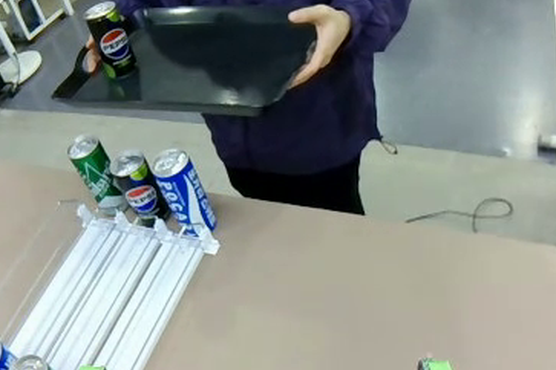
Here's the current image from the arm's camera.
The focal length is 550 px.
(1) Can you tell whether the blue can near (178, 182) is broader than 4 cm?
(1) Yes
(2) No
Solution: 1
